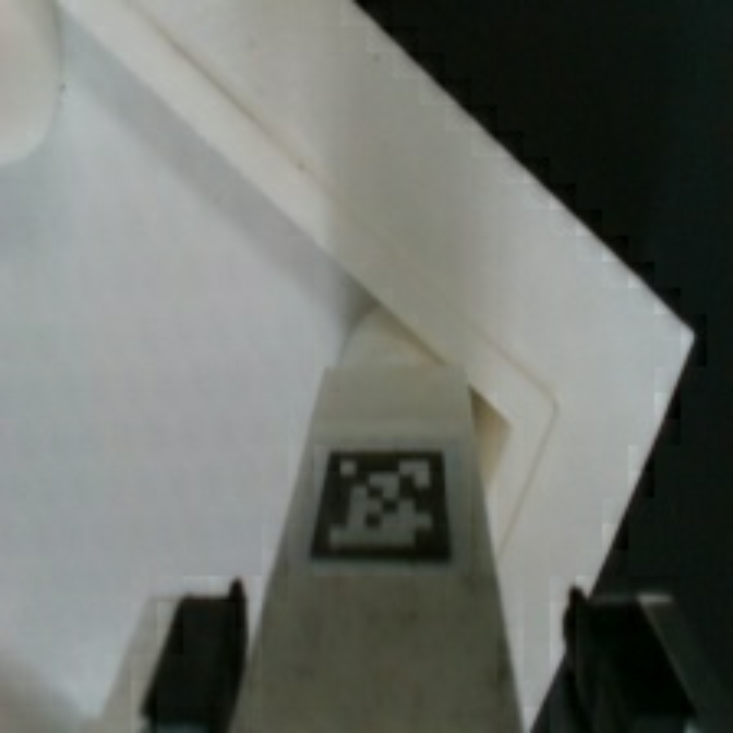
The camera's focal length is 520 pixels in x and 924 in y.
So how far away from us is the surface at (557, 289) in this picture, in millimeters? It's 109 millimeters away.
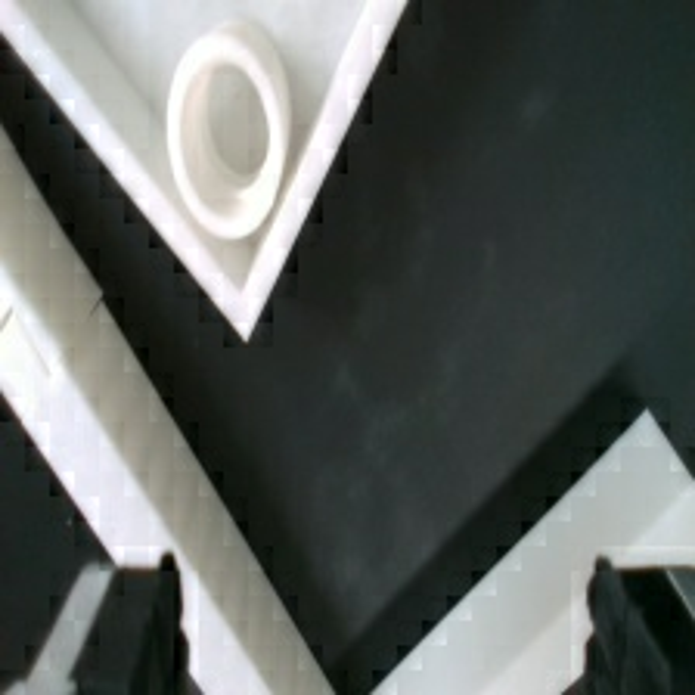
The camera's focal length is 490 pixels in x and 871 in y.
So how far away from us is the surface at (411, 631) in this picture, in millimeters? It's 217 millimeters away.
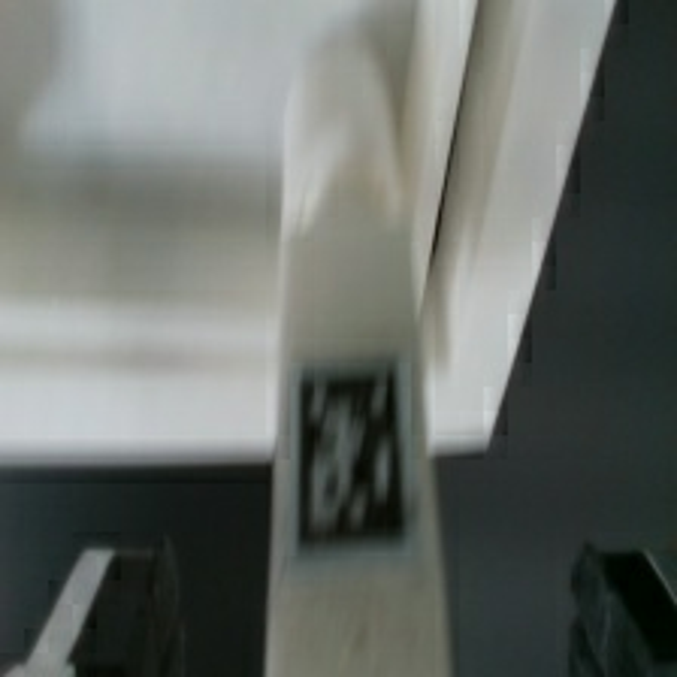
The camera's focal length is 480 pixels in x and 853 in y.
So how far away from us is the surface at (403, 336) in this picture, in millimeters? It's 100 millimeters away.
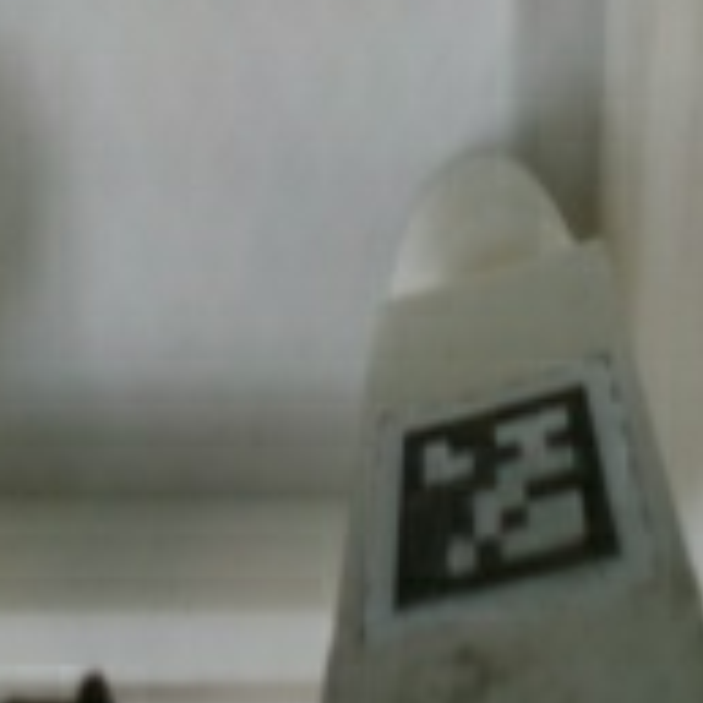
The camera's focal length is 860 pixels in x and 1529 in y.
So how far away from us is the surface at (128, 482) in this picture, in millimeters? It's 156 millimeters away.
